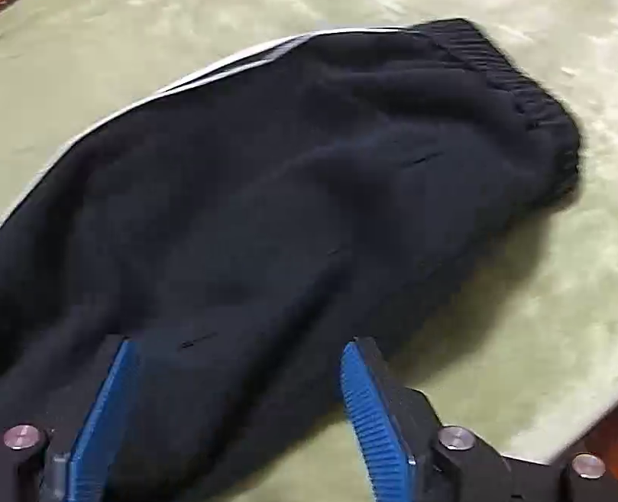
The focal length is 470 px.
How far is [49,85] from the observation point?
1.686 ft

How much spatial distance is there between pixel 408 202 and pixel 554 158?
91 millimetres

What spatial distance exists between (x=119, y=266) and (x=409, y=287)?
0.510 feet

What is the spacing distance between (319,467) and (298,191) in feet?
0.446

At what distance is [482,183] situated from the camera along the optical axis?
218 millimetres

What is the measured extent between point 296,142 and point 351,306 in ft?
0.362

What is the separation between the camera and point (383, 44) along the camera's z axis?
279mm

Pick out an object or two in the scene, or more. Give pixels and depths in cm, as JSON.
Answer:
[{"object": "ribbed elastic waistband", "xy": [513, 80], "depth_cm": 25.3}, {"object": "pants", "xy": [269, 225], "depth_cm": 23.9}]

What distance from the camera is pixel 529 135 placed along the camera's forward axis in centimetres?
23.3

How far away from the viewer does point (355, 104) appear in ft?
0.880

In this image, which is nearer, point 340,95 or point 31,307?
point 31,307

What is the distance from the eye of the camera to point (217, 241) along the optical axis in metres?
0.245

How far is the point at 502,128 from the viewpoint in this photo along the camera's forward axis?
24.1cm

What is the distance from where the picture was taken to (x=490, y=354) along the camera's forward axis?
0.220 metres

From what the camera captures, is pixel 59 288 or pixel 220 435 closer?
pixel 220 435

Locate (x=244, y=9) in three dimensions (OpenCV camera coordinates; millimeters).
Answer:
(-75, -310, 547)

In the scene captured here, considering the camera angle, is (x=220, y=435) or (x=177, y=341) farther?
(x=177, y=341)

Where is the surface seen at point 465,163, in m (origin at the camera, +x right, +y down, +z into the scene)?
(0.079, -0.043, 0.225)
